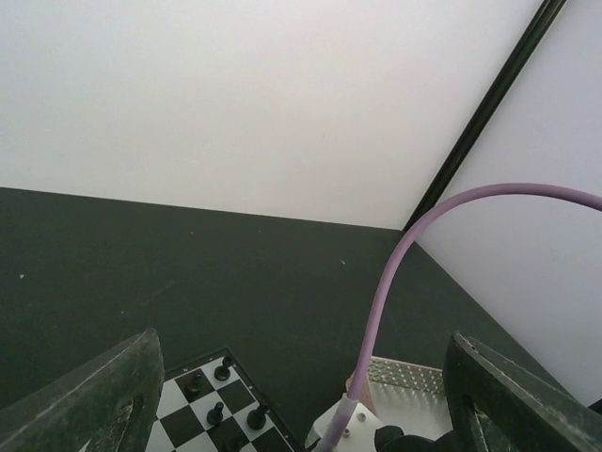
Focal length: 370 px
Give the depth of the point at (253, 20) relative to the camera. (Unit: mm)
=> 567 mm, roughly.
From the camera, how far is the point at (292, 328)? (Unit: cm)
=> Roughly 52.8 cm.
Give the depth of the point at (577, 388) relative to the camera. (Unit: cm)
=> Estimated at 68.4 cm.
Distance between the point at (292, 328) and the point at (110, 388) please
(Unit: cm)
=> About 47.0 cm apart.
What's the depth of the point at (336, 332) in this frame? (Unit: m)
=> 0.557 m or so.
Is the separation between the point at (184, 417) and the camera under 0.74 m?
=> yes
